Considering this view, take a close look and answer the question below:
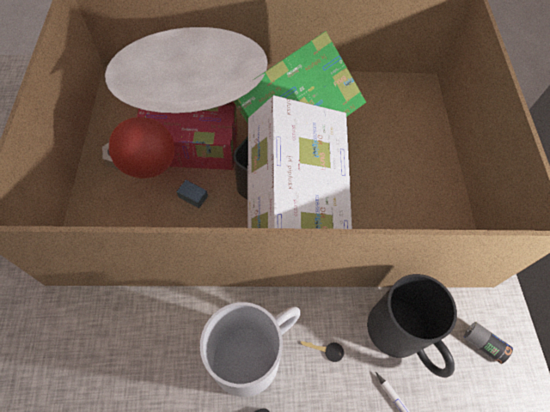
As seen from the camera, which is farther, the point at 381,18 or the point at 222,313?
the point at 381,18

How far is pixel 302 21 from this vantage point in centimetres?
66.5

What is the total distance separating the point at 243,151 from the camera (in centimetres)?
59.3

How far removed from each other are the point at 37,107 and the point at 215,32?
26.5 cm

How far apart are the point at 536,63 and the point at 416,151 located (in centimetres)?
136.4

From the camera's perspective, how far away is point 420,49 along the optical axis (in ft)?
2.344

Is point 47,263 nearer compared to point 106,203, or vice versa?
point 47,263

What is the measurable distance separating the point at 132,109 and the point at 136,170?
20.9 cm

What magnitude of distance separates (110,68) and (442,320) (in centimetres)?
51.9

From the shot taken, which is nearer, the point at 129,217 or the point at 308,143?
the point at 308,143

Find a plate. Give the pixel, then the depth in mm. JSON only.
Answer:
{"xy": [186, 69], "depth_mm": 585}

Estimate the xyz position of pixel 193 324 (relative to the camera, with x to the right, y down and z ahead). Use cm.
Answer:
(-10.3, 15.1, 54.2)

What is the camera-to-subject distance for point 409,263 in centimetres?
49.3

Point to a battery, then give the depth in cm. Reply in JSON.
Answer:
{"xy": [488, 342], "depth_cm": 51.9}

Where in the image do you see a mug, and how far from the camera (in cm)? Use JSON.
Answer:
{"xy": [245, 346], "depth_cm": 52.7}

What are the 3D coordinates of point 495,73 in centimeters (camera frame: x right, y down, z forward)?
(29.5, -17.7, 57.0)

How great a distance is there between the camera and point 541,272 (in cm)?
96.0

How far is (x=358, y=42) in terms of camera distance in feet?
2.301

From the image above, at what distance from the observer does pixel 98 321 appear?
1.772 feet

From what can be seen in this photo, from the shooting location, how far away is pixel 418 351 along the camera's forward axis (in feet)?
1.631

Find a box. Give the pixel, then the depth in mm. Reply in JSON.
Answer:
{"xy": [298, 166], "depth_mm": 469}
